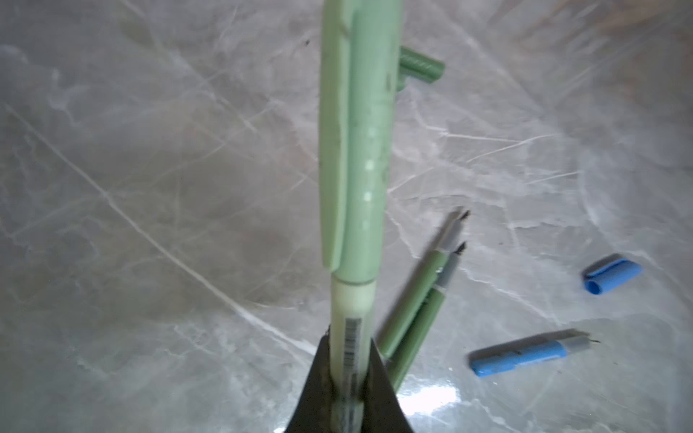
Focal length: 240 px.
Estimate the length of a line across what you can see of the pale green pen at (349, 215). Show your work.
True span ≈ 1.3 cm
Edges: (320, 214), (383, 217)
Span in the image = √((383 − 320)² + (217 − 214)²) = 63 px
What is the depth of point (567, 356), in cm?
20.5
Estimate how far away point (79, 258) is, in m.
0.142
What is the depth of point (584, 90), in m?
0.261
